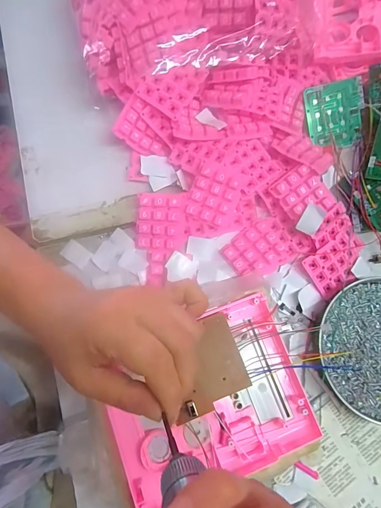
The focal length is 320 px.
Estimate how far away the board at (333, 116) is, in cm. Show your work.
Endpoints: (338, 81), (338, 148)
Real span ≈ 7.7 cm
Apparent span = 148 - 81 = 67 px
Distance = focal length × real span / apparent span = 320 × 7.7 / 67 = 36.8 cm
